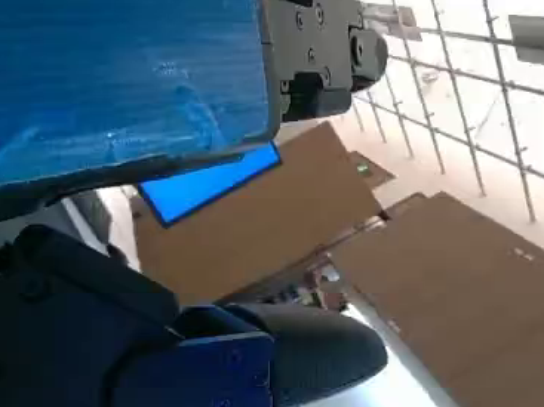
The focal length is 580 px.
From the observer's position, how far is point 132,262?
151.8 centimetres

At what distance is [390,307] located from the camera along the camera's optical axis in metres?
3.003

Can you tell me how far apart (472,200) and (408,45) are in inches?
53.21

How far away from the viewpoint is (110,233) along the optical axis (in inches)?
54.27

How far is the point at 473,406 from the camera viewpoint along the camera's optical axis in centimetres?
224.4

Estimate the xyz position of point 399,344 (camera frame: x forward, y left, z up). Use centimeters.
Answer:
(278.6, -62.2, -68.8)

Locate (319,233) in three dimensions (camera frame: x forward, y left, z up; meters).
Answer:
(4.135, -0.337, -0.215)

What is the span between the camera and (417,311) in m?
2.890

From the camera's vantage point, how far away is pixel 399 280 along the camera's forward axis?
3.175 m

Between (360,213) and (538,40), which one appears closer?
(538,40)

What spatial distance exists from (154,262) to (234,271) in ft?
2.103

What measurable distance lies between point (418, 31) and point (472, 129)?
0.823 m

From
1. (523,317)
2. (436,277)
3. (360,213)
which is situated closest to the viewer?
(523,317)

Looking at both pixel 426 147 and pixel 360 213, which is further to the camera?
pixel 426 147

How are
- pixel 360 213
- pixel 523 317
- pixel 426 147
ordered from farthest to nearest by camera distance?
pixel 426 147 > pixel 360 213 > pixel 523 317

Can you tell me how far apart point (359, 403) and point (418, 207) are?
152.2cm

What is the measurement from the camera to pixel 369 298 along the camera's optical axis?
3.130 metres

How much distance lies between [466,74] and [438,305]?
179.9cm

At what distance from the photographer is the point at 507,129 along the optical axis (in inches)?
152.88

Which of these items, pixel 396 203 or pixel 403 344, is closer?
pixel 403 344

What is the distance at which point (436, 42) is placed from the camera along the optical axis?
4245 mm

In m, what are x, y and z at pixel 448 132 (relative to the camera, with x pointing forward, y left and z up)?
(4.540, -1.367, 0.546)

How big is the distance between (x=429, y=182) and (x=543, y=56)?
56.22 inches
